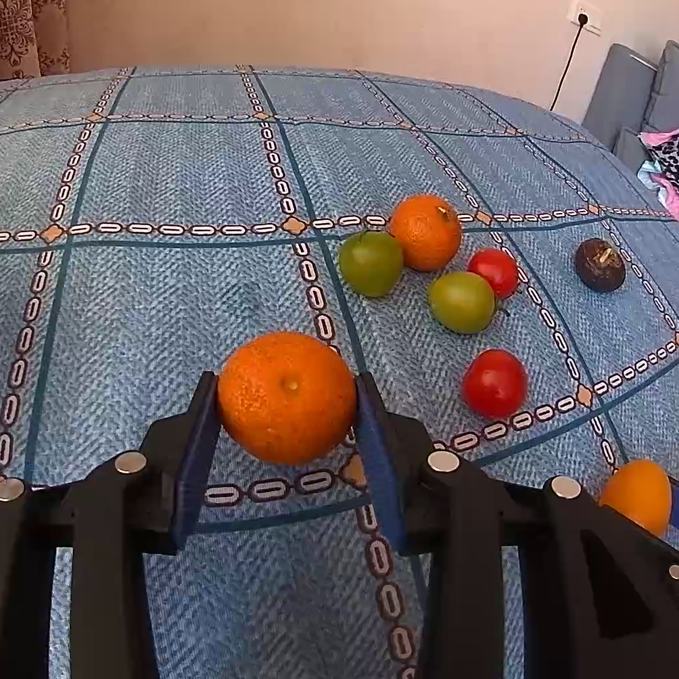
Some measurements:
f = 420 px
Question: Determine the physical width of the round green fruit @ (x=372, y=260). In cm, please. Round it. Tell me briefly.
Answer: Just about 3 cm.

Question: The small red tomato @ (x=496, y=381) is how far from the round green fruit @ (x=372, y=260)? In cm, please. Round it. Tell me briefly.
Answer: Looks like 7 cm.

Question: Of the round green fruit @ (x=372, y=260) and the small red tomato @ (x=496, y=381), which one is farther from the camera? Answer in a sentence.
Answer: The round green fruit is deeper.

